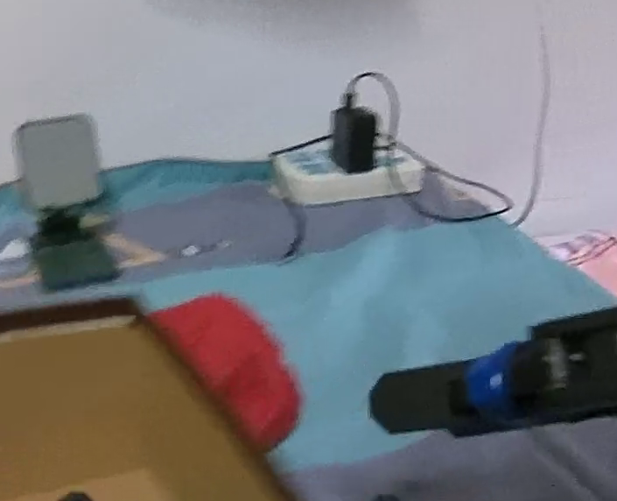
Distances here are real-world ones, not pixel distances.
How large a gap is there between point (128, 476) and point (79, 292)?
0.727 ft

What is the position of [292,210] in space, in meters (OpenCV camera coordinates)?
(-0.016, -0.043, 0.700)

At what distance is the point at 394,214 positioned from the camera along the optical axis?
0.71 metres

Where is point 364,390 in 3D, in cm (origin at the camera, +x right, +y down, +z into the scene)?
(3.9, 9.5, 43.8)

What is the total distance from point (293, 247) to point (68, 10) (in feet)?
1.08

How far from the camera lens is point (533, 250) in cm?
68.1

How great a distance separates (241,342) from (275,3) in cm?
46.9

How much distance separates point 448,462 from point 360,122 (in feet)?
1.38

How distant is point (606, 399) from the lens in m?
0.13

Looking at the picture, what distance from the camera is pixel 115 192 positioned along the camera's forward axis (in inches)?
27.14

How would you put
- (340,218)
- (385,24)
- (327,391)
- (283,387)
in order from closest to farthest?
(283,387) → (327,391) → (340,218) → (385,24)

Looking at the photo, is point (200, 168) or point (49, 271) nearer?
point (49, 271)

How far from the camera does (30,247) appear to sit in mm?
571

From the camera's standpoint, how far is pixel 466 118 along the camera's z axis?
91.1 cm

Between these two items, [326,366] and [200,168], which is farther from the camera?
[200,168]

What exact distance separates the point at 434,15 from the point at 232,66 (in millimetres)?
290

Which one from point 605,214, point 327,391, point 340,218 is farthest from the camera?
point 605,214

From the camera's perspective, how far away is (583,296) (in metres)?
0.60

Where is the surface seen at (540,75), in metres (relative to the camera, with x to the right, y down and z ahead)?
(0.363, -0.281, 0.953)

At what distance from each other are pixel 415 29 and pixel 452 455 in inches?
23.31

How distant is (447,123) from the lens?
899 millimetres

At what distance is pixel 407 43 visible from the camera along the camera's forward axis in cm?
81.0

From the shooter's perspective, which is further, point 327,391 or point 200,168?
point 200,168
